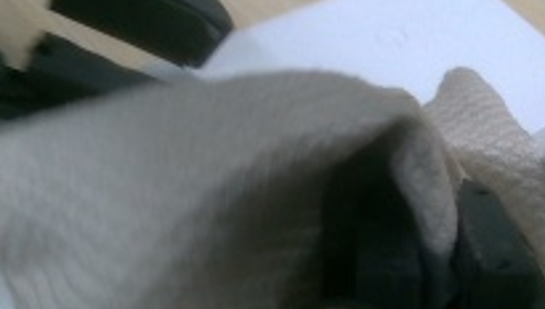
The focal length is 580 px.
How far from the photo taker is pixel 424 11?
0.609 feet

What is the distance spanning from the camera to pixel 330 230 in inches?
3.54

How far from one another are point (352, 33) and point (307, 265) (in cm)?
10.7

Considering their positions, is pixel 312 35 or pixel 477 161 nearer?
pixel 477 161

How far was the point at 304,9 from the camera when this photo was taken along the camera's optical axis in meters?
0.19

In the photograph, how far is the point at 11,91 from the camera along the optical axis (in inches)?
4.96

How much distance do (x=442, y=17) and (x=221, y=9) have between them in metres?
0.07

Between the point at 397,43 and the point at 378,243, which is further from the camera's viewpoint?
the point at 397,43

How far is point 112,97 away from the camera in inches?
5.01

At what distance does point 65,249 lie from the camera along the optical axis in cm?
9.1

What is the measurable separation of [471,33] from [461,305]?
0.13m

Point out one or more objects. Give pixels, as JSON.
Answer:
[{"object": "beige waffle cloth", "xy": [168, 198]}]

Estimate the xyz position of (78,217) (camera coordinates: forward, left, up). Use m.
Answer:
(0.090, 0.028, -0.009)

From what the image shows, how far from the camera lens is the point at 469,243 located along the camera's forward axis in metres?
0.07

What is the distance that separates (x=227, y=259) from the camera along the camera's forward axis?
8.6cm

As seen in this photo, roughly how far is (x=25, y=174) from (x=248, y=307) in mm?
39

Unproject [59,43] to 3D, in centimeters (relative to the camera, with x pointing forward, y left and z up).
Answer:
(12.9, 4.2, 2.2)

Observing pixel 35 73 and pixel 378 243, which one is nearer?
pixel 378 243
